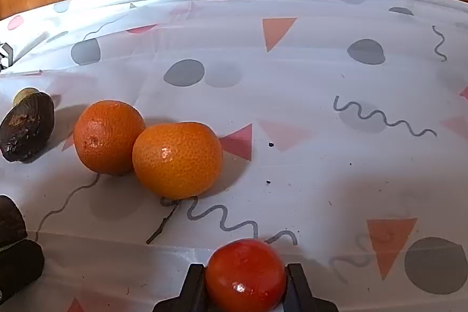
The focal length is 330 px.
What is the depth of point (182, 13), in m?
0.307
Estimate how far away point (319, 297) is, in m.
0.118
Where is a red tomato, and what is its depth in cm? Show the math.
Position in the image: (244, 275)
Endpoints: (217, 249), (274, 306)
Apparent span = √((274 − 217)² + (306 − 249)²) = 81 px
True span ≈ 2.8 cm
Distance from the camera = focal length × true span ÷ apparent span = 330 × 2.8 ÷ 81 = 11.4 cm
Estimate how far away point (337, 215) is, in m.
0.143
